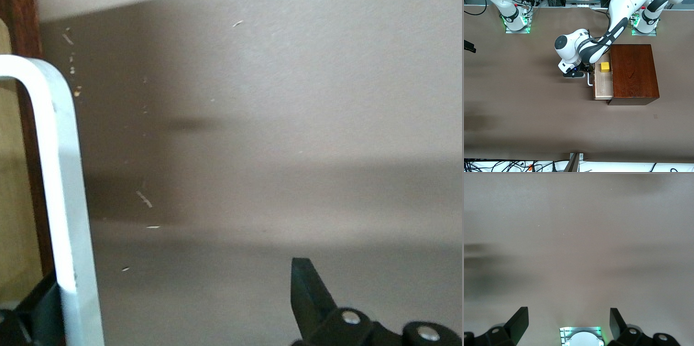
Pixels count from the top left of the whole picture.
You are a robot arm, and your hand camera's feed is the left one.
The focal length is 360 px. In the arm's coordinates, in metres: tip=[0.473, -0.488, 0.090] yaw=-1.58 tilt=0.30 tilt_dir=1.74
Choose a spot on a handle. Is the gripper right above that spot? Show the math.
Handle: at (61, 184)
Where the gripper would land: (236, 199)
Error right in the image ≈ -0.025 m
Error up in the image ≈ 0.051 m
Image right, in the arm's axes = (cos(yaw), sin(yaw)) = (cos(-1.58), sin(-1.58)) = (-0.009, -1.000)
Image up, in the arm's axes = (-sin(yaw), cos(yaw)) = (1.000, -0.009)
Move = error right × image right + error up × image up = -0.025 × (-0.009, -1.000) + 0.051 × (1.000, -0.009) = (0.051, 0.025) m
Goal = tip + move = (0.473, -0.488) + (0.051, 0.025) = (0.524, -0.463) m
Length of the move = √(0.051² + 0.025²) = 0.057 m
Lined up (within 0.02 m)? 0.057 ≥ 0.02, so no
